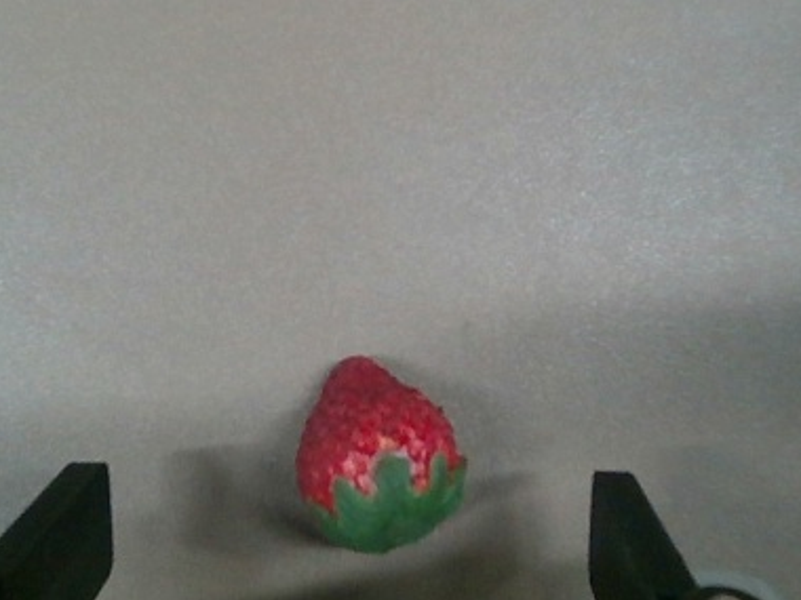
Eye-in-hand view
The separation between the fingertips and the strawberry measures 3 centimeters.
